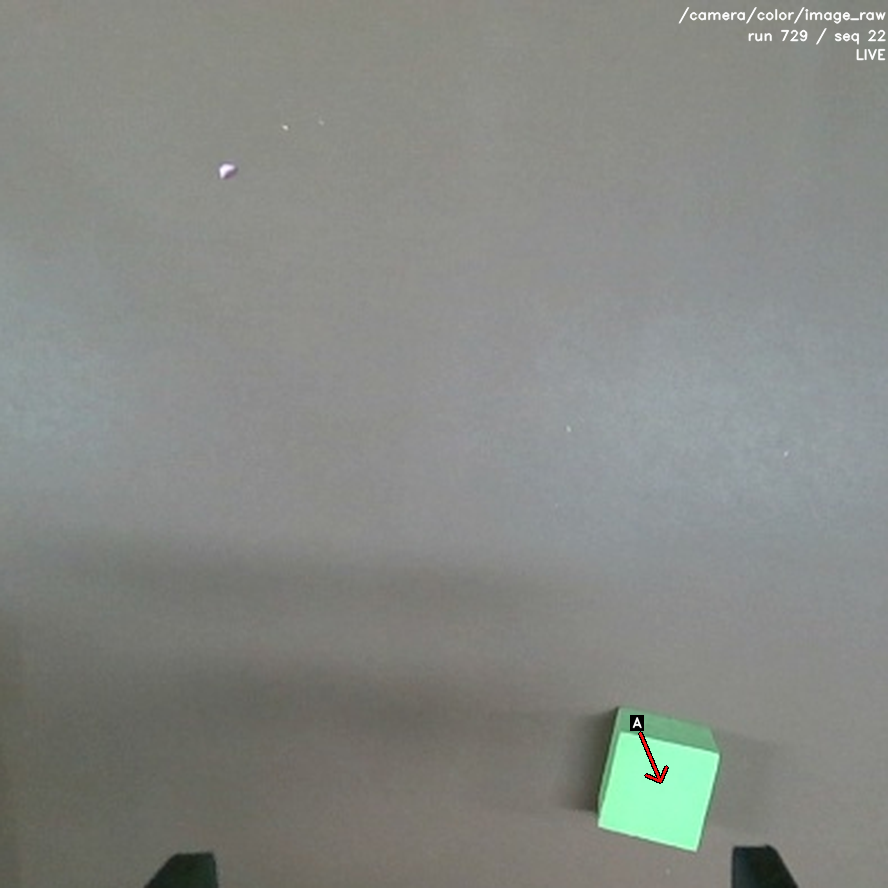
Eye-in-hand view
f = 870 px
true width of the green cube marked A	6.4 centimetres
